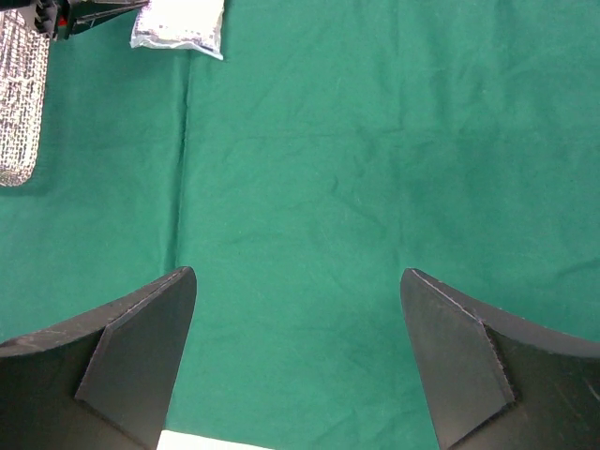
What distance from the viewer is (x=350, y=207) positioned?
1.119ft

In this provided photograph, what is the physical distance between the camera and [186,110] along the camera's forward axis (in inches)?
15.30

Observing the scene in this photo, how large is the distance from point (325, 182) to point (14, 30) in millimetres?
381

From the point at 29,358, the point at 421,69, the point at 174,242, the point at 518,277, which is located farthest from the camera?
the point at 174,242

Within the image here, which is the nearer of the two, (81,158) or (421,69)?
(421,69)

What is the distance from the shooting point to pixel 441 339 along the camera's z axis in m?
0.104

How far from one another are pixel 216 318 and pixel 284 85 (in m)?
0.239

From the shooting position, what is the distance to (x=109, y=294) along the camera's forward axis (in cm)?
39.1

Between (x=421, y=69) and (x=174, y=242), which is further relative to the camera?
(x=174, y=242)

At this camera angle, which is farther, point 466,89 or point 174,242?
point 174,242

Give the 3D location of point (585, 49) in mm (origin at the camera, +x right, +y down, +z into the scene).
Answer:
(240, -146, 305)

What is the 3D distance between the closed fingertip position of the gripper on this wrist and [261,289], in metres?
0.212

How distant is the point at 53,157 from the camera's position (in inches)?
16.51

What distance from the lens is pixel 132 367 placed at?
95mm

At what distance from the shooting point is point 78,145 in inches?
16.27

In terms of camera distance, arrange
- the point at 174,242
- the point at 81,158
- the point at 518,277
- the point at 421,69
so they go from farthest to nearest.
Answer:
the point at 81,158 > the point at 174,242 > the point at 421,69 > the point at 518,277

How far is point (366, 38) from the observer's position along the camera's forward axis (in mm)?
348

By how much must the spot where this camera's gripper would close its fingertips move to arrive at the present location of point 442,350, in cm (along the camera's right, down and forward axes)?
(4.4, 1.7, -4.5)

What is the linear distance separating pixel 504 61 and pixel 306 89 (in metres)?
0.178

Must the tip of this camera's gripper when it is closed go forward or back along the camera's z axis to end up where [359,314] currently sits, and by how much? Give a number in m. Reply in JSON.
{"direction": "forward", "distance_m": 0.183}

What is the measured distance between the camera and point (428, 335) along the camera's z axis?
115mm

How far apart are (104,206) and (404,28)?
0.355m

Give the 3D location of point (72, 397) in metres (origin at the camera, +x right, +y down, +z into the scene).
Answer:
(-0.044, 0.034, 0.071)

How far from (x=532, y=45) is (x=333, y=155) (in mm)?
194

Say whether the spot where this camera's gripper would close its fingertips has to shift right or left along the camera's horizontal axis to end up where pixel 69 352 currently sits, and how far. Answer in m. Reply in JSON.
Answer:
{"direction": "left", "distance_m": 0.041}

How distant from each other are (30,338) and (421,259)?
297 millimetres

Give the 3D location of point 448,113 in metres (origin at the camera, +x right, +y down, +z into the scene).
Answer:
(0.134, -0.098, 0.326)
